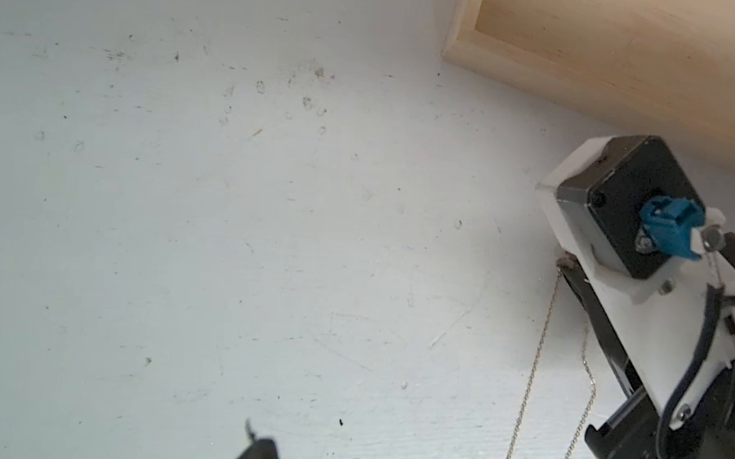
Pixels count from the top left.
Need depth of the point at 646,176 from the camera. Give it in cm. A rough figure will do. Just the number. Answer: 16
Could you estimate how far the point at 375,277 is from the camera, in cm? A rough figure will do. Just the number. Answer: 28
depth of the point at 322,117
Give it in cm. A rough figure will do. Just the number. Answer: 27
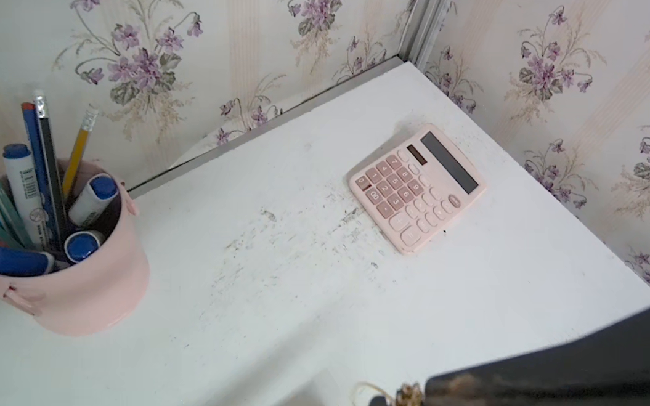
Need depth of the point at 524,36 from the camera. Give it in cm. A rough figure will do. Just the number. Answer: 56
Could you estimate how far the point at 230,185 is from the camera, in cm? A rough figure will do. Just the number. Answer: 50
depth of the point at 207,400
Give it in cm. A rough figure will do. Just the number. Answer: 39
